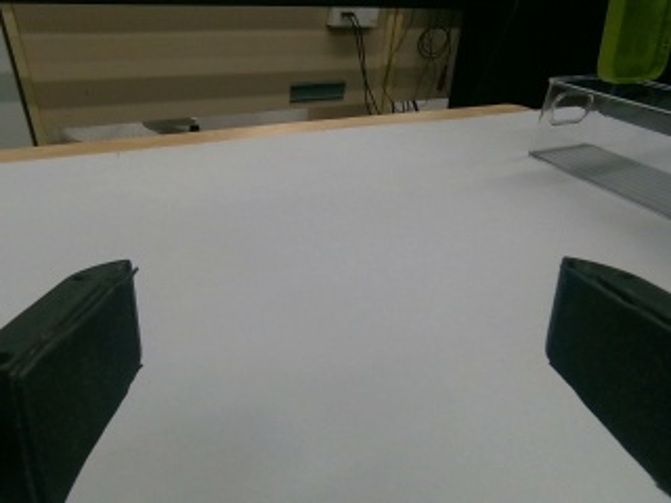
**Question:** The spot at (x=208, y=22) from the spot at (x=204, y=411), distance? Report lengths in centimetres.
**Answer:** 136.8

**Question:** The spot at (x=40, y=376) from the spot at (x=481, y=468), distance? Report lengths in centimetres.
**Answer:** 16.1

**Question:** The spot at (x=426, y=214) from the spot at (x=634, y=260), distance? Report lengths in centimetres.
**Answer:** 13.6

